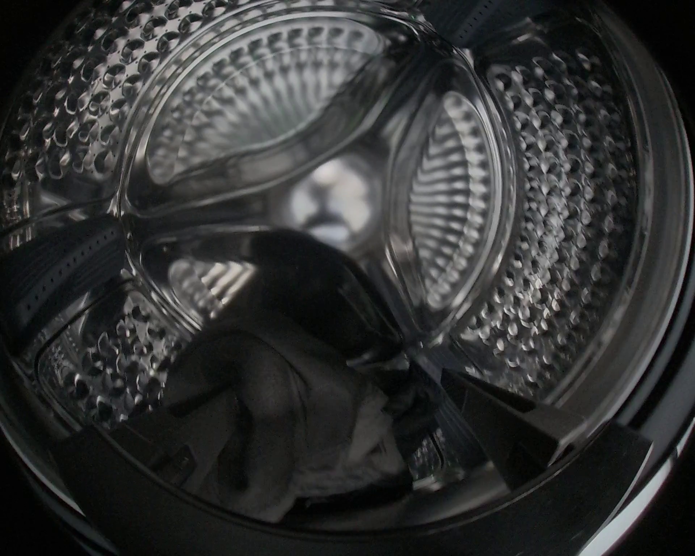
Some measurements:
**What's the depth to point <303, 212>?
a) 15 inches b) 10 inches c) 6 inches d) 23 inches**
c

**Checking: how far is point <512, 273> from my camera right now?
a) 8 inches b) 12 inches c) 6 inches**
a

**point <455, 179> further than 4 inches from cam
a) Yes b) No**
a

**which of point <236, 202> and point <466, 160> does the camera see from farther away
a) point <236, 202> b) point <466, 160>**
b

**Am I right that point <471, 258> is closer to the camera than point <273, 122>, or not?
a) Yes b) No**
b

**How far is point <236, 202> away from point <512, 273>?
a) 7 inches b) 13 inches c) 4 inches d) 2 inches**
b

